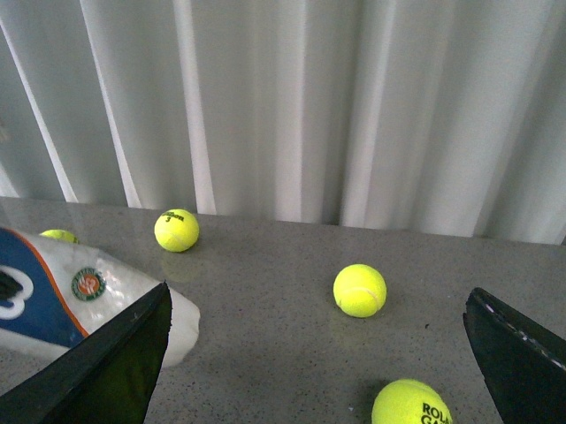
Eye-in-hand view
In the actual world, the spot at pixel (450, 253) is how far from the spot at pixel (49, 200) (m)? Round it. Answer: 0.79
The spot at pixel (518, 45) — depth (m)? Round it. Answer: 0.48
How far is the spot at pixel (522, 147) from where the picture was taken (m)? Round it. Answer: 0.59
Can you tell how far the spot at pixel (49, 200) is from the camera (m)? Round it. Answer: 0.73
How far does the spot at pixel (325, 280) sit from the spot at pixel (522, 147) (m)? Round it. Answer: 0.41
